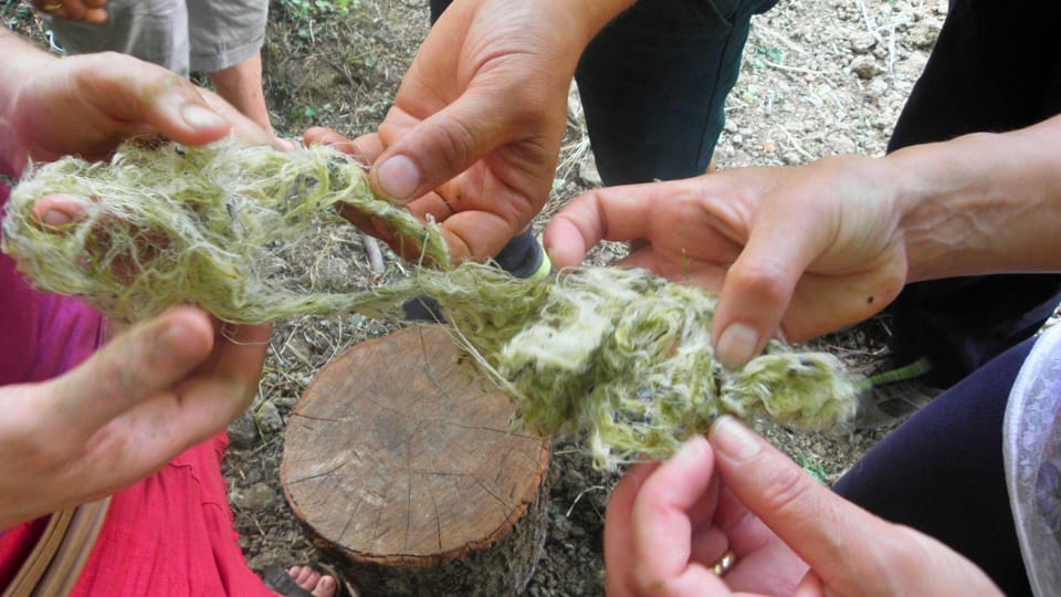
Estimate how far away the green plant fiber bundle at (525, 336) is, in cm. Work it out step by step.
Edges: (27, 168), (845, 423)
True size ≈ 29.9 cm
Size in pixels = sqrt((845 - 27)^2 + (423 - 168)^2) = 857 px
Focal length ≈ 1000 px
Distance from the camera = focal length * true size / size in pixels = 1000 * 29.9 / 857 = 34.9 cm
